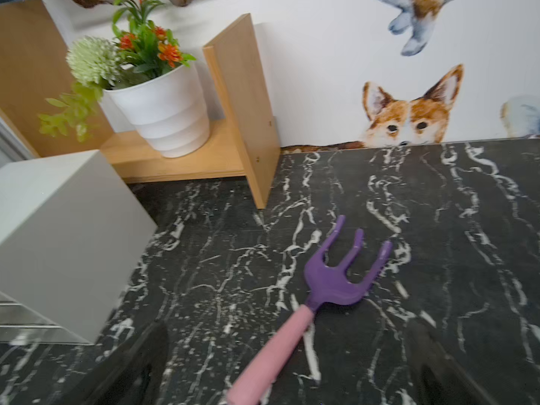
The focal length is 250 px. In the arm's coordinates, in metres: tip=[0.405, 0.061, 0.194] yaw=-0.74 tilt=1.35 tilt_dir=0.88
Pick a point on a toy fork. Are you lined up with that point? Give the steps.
Toy fork: at (330, 283)
Going straight down, the gripper lands: below the image
Error right in the image: about 0.011 m
Error up in the image: about 0.112 m
Image right, in the arm's axes = (cos(yaw), sin(yaw)) = (cos(-0.74), sin(-0.74)) = (0.738, -0.674)
Image up, in the arm's axes = (-sin(yaw), cos(yaw)) = (0.674, 0.738)
Move = error right * image right + error up * image up = 0.011 * (0.738, -0.674) + 0.112 * (0.674, 0.738) = (0.084, 0.075) m
Goal = tip + move = (0.405, 0.061) + (0.084, 0.075) = (0.489, 0.136) m
Distance to move = sqrt(0.084^2 + 0.075^2) = 0.113 m
Lined up (within 0.02 m)? 0.113 >= 0.02, so no
